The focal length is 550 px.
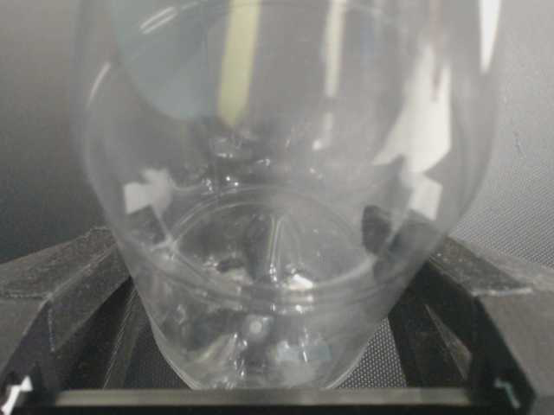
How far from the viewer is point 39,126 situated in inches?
9.86

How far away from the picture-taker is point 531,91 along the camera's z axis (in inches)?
11.35

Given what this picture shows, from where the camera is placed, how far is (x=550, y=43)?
1.001 feet

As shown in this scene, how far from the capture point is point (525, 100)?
0.937 ft

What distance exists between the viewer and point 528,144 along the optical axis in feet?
0.886

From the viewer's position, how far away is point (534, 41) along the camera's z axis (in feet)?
1.003

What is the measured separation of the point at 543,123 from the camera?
27.7 cm

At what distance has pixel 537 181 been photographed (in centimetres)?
25.9
